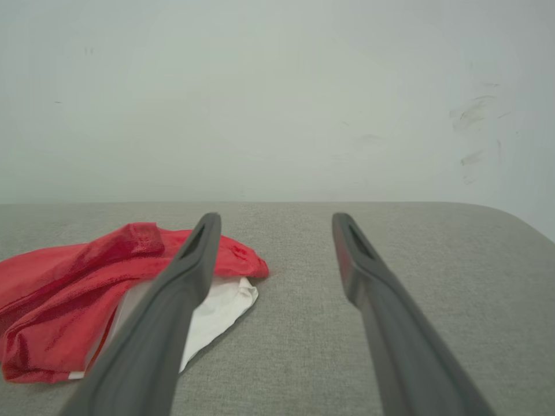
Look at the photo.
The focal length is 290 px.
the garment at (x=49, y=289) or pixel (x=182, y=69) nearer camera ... The garment at (x=49, y=289).
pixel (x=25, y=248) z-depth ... 14 in.
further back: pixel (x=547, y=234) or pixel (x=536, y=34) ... Pixel (x=547, y=234).
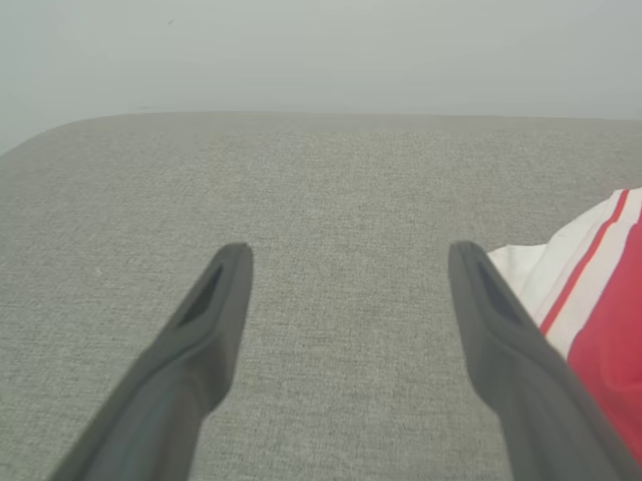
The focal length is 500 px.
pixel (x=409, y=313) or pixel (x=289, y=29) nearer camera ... Pixel (x=409, y=313).
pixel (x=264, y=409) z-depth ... 8 in.
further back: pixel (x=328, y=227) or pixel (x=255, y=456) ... Pixel (x=328, y=227).
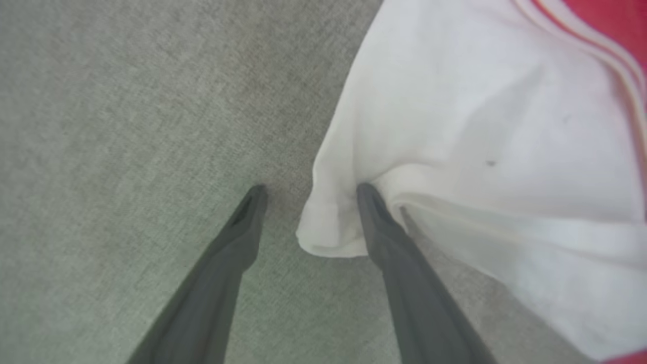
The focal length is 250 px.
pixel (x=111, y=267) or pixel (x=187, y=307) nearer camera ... Pixel (x=187, y=307).
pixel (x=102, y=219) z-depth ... 4 in.
